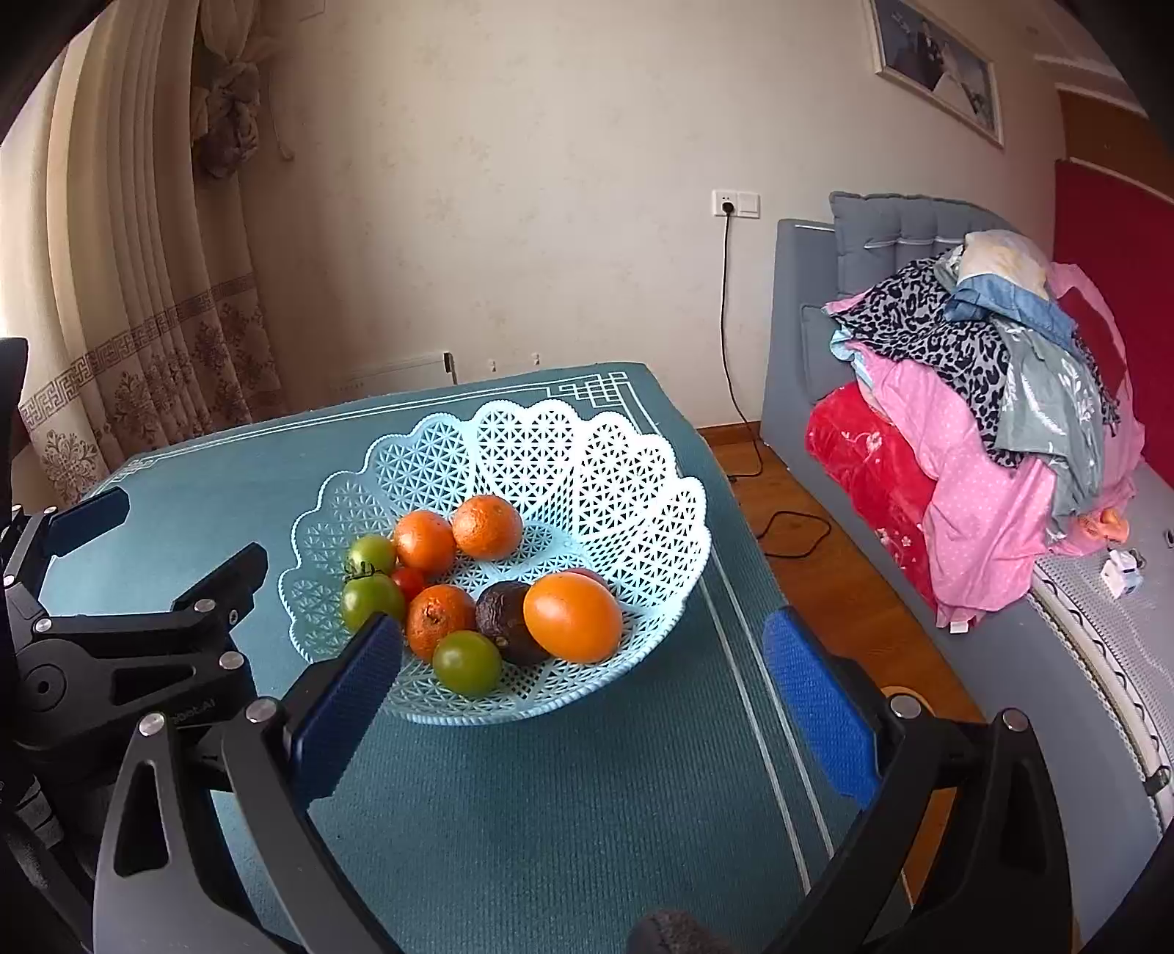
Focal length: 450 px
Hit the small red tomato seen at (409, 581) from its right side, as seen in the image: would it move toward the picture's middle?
No

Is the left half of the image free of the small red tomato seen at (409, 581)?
No

